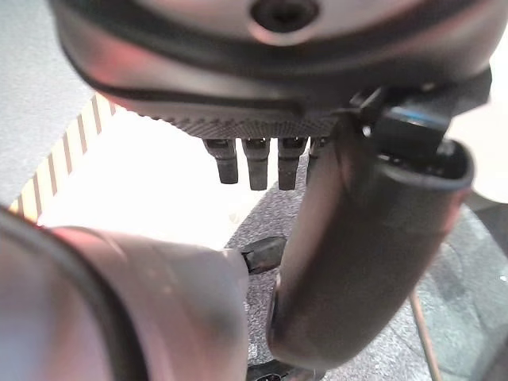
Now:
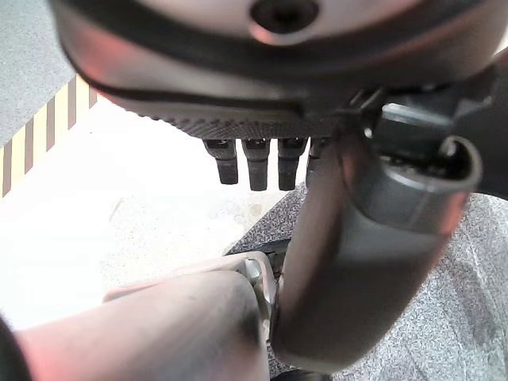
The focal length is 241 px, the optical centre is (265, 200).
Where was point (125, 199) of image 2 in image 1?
[123, 227]
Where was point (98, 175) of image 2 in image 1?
[98, 210]
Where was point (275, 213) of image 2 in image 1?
[252, 218]
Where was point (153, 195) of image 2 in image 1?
[145, 220]
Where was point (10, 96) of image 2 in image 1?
[16, 157]
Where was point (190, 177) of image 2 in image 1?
[174, 199]
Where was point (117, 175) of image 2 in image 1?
[113, 208]
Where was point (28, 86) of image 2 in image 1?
[30, 147]
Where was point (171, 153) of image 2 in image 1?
[155, 182]
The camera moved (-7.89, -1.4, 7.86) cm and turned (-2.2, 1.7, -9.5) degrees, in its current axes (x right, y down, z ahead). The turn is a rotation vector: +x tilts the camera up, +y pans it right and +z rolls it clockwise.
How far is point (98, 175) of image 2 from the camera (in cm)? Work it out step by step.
Same point in image 1: (98, 210)
Lens distortion: small
With the camera's turn undone = (98, 210) rotated by (2.2, -1.7, 9.5) degrees = (88, 172)
Parallax in x = 88 - 98 = -10 px
Pixels from centre = 88 - 265 = -177 px
Depth = (focal length * move right - pixels from centre * move ahead) / parallax = (241 * (-7.89) - (-177) * 7.86) / (-10) = (-1901.49 - (-1391.22)) / (-10) = -510.27 / (-10) = 51.0 cm
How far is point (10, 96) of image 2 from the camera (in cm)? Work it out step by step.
Same point in image 1: (16, 157)
Lens distortion: small
With the camera's turn undone = (16, 157) rotated by (2.2, -1.7, 9.5) degrees = (10, 103)
Parallax in y = 103 - 96 = 7 px, too small to triangulate
Depth by eye ~ 51.2 cm
